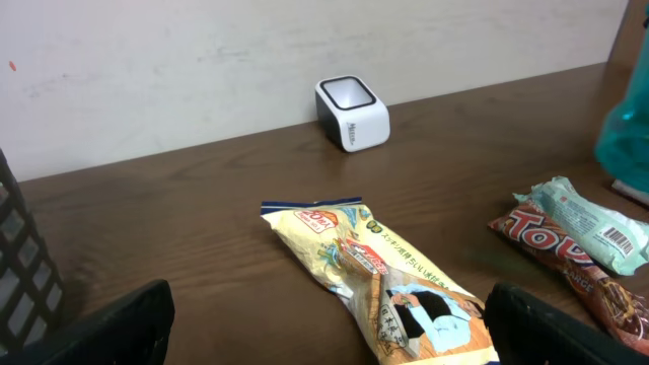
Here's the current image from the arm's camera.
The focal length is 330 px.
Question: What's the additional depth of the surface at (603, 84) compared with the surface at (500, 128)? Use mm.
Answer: ~151 mm

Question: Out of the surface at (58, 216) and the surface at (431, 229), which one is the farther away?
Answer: the surface at (58, 216)

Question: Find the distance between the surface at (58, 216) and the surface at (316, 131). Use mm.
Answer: ~400 mm

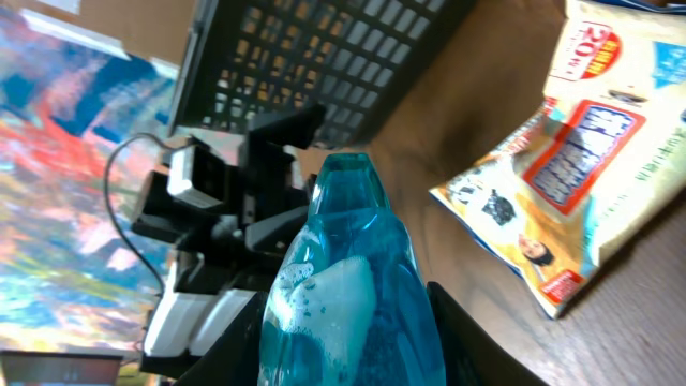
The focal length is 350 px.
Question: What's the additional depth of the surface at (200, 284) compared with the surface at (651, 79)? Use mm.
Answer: ~206 mm

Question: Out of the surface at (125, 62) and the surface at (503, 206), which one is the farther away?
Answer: the surface at (125, 62)

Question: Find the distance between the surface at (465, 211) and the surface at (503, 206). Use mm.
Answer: ~31 mm

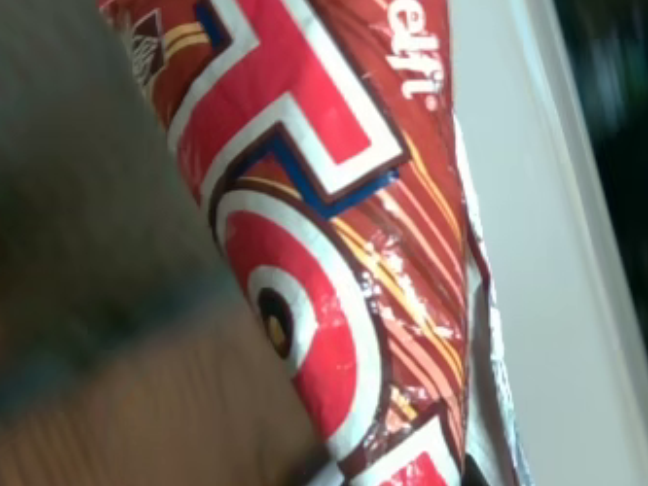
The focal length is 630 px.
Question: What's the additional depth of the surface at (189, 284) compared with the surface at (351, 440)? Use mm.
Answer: ~568 mm

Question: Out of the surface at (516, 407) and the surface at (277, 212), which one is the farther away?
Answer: the surface at (516, 407)

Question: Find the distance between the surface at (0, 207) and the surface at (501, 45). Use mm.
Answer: ~411 mm

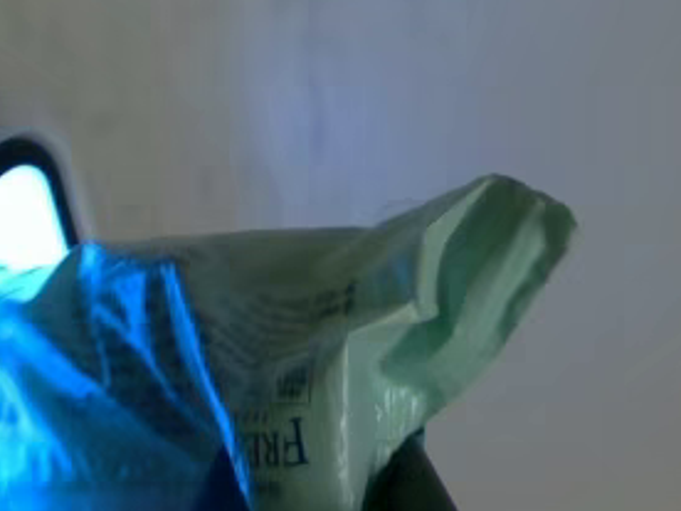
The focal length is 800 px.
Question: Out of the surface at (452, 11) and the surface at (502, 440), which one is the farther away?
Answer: the surface at (502, 440)

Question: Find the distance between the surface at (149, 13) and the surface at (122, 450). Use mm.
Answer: ~112 mm

